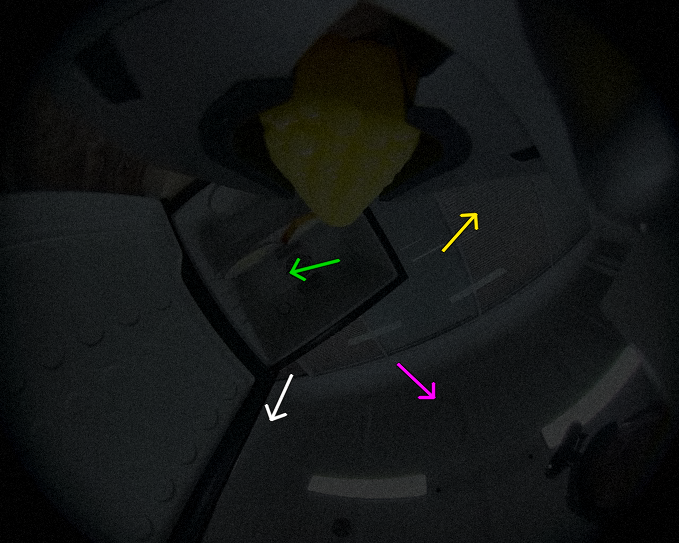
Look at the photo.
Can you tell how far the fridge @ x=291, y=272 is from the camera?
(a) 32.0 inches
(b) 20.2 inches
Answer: (b) 20.2 inches
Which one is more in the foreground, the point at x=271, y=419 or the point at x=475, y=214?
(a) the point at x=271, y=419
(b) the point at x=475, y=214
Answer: (b) the point at x=475, y=214
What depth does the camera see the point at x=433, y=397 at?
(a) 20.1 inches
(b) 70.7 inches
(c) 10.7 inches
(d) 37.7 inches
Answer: (b) 70.7 inches
